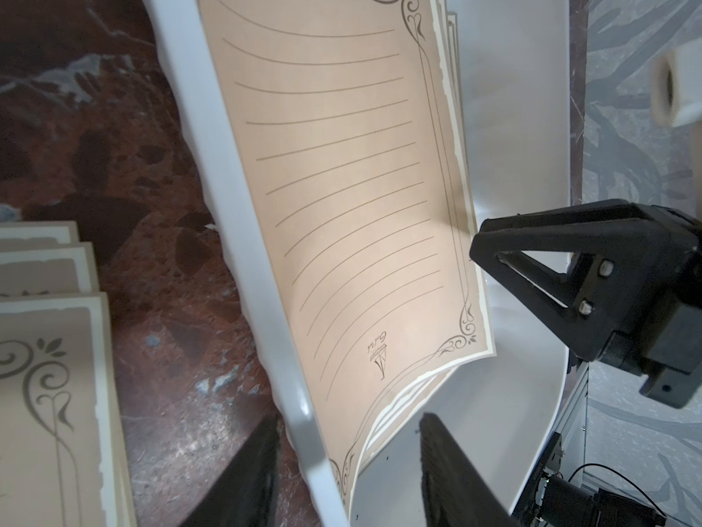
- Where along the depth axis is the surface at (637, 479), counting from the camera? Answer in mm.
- About 645 millimeters.
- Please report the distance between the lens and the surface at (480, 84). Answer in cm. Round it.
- About 23 centimeters.
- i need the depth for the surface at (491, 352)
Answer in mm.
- About 274 millimeters.
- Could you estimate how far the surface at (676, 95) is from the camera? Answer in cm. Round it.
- About 12 centimeters.
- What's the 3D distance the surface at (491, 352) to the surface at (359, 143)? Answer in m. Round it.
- About 0.22 meters.
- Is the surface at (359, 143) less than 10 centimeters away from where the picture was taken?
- Nope.
